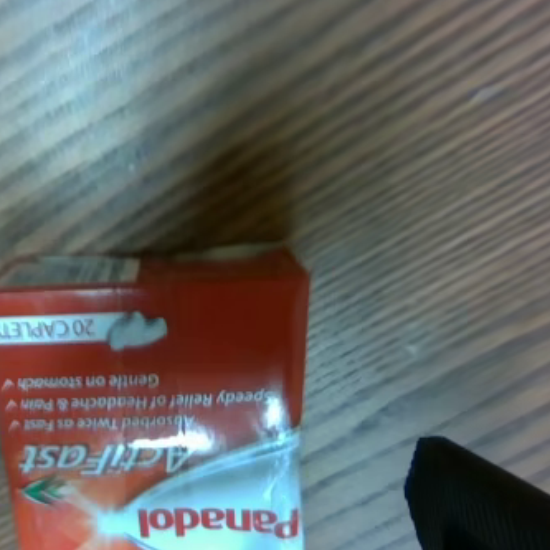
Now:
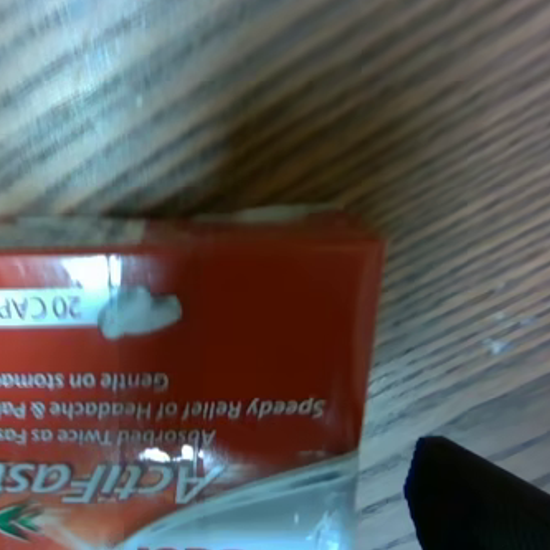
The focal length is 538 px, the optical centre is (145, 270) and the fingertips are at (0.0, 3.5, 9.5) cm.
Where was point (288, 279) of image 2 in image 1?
[242, 305]
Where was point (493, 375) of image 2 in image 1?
[412, 371]
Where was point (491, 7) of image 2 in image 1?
[390, 99]
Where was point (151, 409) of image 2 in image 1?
[147, 401]
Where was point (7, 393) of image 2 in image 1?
[39, 392]
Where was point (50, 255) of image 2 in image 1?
[71, 290]
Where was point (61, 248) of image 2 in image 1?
[79, 284]
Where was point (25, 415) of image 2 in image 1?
[53, 408]
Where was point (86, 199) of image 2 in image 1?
[92, 241]
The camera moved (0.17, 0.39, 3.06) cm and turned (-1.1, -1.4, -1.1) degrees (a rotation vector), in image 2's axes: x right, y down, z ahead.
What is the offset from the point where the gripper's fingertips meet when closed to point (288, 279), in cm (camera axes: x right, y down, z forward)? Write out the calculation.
In image 1: (242, 305)
Lens distortion: small
With the camera's turn undone = (242, 305) rotated by (1.1, 1.4, 1.1) degrees = (255, 297)
Disparity in x = 255 - 288 = -33 px
Pixels from centre = 255 - 145 = 110 px
Depth = (focal length · move right - pixels from centre · move ahead) / disparity = (538 · 0.17 - 110 · 3.06) / (-33) = (91.46 - 336.6) / (-33) = -245.14 / (-33) = 7.4 cm
Right of the camera = (x - centre x) · depth / focal length = (288 - 145) · 7.4 / 538 = 2.0 cm
Down from the camera = (y - centre y) · depth / focal length = (279 - 270) · 7.4 / 538 = 0.1 cm
From the fingertips = (right, down, depth) - fingertips = (2.0, 0.1, 7.4) - (0.0, 3.5, 9.5) = (2.0, -3.4, -2.1) cm
Between the fingers? no
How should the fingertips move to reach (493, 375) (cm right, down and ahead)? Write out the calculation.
In image 1: (412, 371)
Lens distortion: small
With the camera's turn undone = (412, 371) rotated by (1.1, 1.4, 1.1) degrees = (426, 367)
Disparity in x = 426 - 493 = -67 px
Pixels from centre = 426 - 145 = 281 px
Depth = (focal length · move right - pixels from centre · move ahead) / disparity = (538 · 0.17 - 281 · 3.06) / (-67) = (91.46 - 859.86) / (-67) = -768.4 / (-67) = 11.5 cm
Right of the camera = (x - centre x) · depth / focal length = (493 - 145) · 11.5 / 538 = 7.4 cm
Down from the camera = (y - centre y) · depth / focal length = (375 - 270) · 11.5 / 538 = 2.2 cm
From the fingertips = (right, down, depth) - fingertips = (7.4, 2.2, 11.5) - (0.0, 3.5, 9.5) = (7.4, -1.3, 2.0) cm
Between the fingers? no
